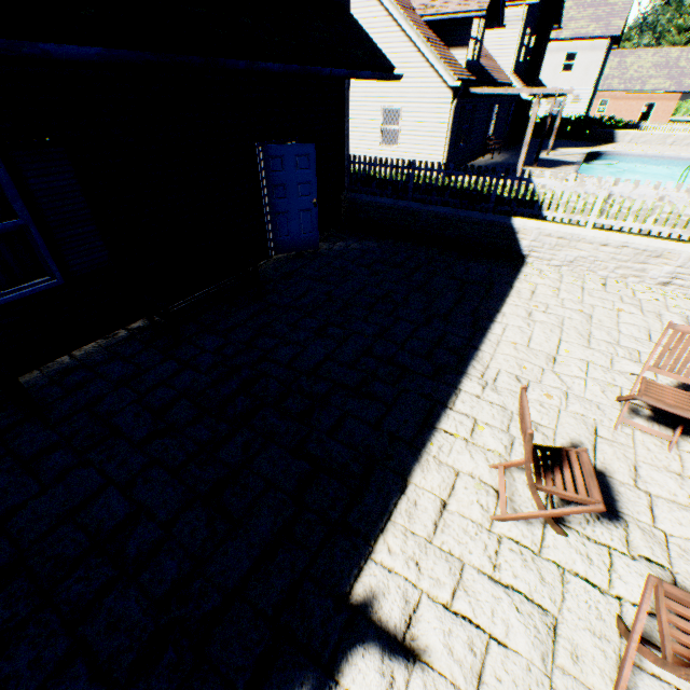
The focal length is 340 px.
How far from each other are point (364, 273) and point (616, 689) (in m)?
6.37

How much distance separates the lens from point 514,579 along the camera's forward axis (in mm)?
2691

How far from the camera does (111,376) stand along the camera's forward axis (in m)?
4.57

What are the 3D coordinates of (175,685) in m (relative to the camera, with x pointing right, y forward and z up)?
(-1.08, 2.20, -2.17)

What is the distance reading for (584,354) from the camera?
502cm

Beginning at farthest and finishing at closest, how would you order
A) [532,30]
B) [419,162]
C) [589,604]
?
[532,30] > [419,162] > [589,604]

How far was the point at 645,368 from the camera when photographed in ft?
12.5

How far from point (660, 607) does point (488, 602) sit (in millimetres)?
1020

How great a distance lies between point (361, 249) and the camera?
830 centimetres

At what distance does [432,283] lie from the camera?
687 centimetres

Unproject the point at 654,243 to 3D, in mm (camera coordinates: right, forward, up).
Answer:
(5791, 6445, 1903)

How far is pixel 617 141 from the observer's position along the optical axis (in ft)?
85.5

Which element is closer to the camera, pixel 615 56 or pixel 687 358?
pixel 687 358

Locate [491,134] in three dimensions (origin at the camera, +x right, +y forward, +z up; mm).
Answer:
(8561, 20219, 12352)

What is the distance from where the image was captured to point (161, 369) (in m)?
4.70

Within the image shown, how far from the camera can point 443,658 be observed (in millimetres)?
2314

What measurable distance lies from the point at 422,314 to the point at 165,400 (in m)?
4.08

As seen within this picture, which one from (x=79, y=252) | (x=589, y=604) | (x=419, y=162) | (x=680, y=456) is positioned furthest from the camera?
(x=419, y=162)

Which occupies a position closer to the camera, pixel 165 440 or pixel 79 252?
pixel 165 440

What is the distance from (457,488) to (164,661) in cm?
260

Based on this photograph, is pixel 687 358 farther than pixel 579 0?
No

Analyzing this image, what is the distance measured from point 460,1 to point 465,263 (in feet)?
41.7

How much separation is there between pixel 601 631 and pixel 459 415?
6.76ft
